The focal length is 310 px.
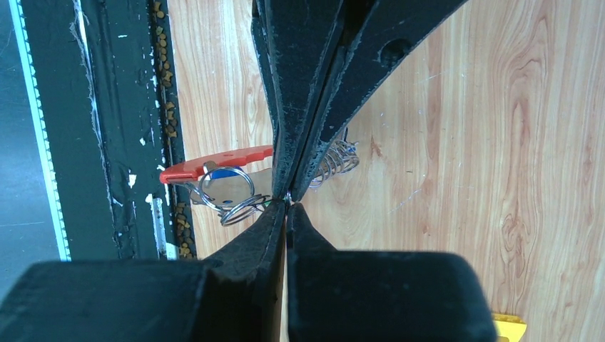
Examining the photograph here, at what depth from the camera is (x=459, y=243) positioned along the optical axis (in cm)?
35.2

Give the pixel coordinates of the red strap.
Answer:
(189, 169)

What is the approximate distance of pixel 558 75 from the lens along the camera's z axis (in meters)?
0.32

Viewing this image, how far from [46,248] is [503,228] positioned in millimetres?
519

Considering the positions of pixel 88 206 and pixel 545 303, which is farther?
pixel 545 303

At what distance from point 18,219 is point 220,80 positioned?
0.27 meters

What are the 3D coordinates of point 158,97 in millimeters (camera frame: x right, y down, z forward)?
(-145, -73, 313)

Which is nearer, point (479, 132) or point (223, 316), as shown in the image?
point (223, 316)

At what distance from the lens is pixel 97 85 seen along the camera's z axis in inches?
12.07

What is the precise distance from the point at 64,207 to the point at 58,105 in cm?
11.0

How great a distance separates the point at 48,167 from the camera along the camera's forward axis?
1.052 feet

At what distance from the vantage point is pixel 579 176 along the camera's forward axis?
0.34 meters

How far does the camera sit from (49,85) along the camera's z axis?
0.996 feet

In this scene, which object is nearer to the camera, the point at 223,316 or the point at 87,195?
the point at 223,316

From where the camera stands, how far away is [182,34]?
0.988 ft

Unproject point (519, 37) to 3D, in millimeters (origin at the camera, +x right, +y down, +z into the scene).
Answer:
(225, -135, 309)

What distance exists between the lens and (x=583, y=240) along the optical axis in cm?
35.5

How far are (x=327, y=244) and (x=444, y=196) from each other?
0.964 feet
